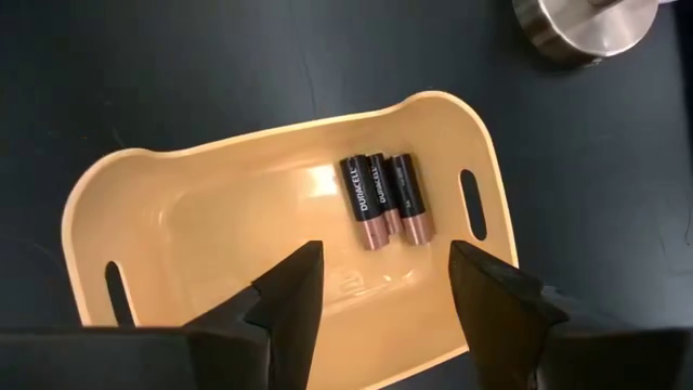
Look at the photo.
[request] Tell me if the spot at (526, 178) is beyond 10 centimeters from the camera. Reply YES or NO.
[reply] YES
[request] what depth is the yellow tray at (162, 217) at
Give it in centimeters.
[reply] Estimated at 16.3 centimeters.
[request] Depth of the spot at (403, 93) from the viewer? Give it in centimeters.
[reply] It's about 20.1 centimeters away.
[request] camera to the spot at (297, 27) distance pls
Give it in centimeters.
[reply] 18.7 centimeters from the camera.
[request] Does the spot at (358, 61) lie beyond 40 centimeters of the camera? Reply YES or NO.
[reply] NO
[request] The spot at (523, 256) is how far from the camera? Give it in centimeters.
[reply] I'd estimate 22.7 centimeters.
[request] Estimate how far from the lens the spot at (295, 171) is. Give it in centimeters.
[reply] About 18.0 centimeters.
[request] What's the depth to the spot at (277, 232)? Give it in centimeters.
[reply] Around 17.9 centimeters.
